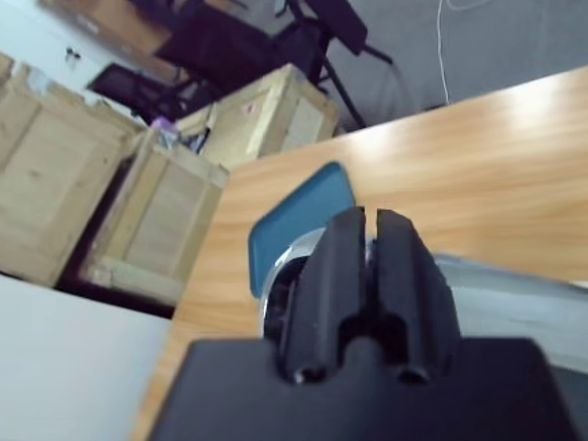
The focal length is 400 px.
Operator: point [389, 82] further than 450 cm from cam
Robot: No.
Operator: point [200, 278] further than 70 cm from cam
Robot: Yes.
Operator: point [360, 165] further than 30 cm from cam
Robot: Yes.
